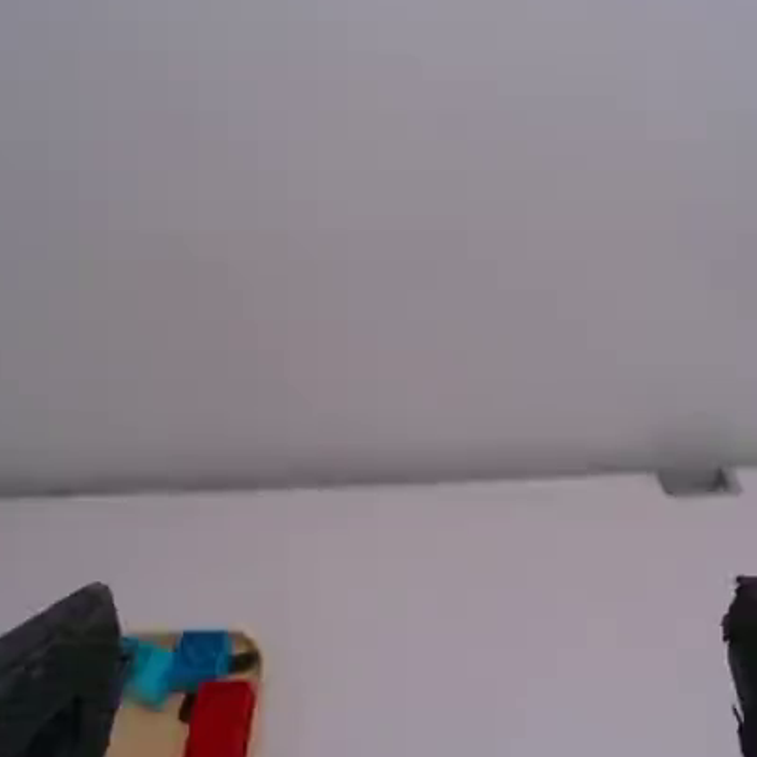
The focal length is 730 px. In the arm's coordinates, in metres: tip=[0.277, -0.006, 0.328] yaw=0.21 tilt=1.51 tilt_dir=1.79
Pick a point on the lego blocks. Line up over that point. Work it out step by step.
Lego blocks: pixel (217, 739)
Where the gripper would land: below the image
Error right in the image: about -0.137 m
Error up in the image: about 0.198 m
Image right, in the arm's axes = (cos(yaw), sin(yaw)) = (cos(0.21), sin(0.21)) = (0.978, 0.208)
Image up, in the arm's axes = (-sin(yaw), cos(yaw)) = (-0.208, 0.978)
Move = error right * image right + error up * image up = -0.137 * (0.978, 0.208) + 0.198 * (-0.208, 0.978) = (-0.175, 0.165) m
New position = tip + move = (0.277, -0.006) + (-0.175, 0.165) = (0.102, 0.159) m
Length of the move = sqrt((-0.175)^2 + 0.165^2) = 0.241 m
Lined up before the move (within 0.02 m)? 0.241 >= 0.02, so no
